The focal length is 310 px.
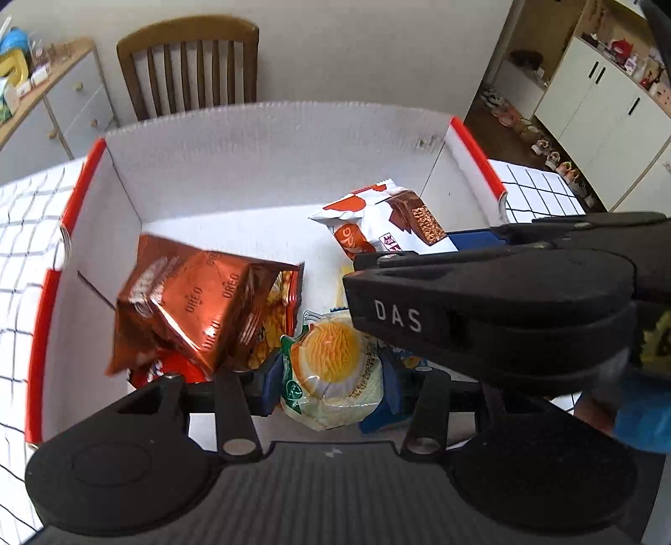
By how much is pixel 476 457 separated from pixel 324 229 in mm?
238

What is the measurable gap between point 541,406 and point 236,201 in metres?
0.262

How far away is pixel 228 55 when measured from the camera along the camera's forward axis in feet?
2.149

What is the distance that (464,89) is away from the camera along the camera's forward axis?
910 mm

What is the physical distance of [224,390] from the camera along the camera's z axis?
8.4cm

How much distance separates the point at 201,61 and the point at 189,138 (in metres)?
0.769

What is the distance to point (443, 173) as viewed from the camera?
246mm

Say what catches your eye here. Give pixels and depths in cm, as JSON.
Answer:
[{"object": "copper Oreo bag", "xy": [189, 310], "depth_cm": 12.3}, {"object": "cake packet", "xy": [331, 373], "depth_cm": 12.6}]

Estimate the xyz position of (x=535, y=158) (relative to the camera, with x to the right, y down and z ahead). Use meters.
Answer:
(1.443, -0.858, 1.766)

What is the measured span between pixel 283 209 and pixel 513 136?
2.316 meters

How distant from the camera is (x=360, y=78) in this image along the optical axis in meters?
0.858

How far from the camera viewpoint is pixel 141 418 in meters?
0.062

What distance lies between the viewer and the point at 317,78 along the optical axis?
33.20 inches

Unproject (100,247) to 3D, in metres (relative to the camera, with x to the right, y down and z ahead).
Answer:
(-0.159, -0.022, 0.173)

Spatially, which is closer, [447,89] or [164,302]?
[164,302]

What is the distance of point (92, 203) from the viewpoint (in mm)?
159

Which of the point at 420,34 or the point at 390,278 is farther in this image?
the point at 420,34

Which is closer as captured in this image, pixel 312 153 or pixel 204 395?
pixel 204 395
